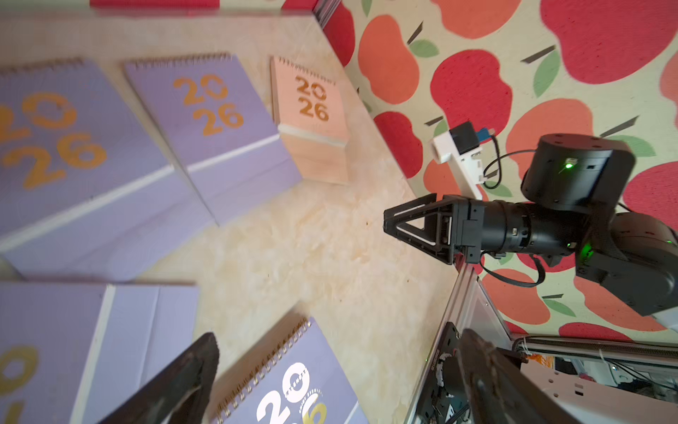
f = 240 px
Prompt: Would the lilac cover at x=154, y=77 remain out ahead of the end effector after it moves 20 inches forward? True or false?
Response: false

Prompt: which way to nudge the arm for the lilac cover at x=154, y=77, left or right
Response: Left, judging by the image.

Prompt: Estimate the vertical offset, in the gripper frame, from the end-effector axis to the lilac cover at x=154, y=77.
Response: You'd move 3.6 inches up.

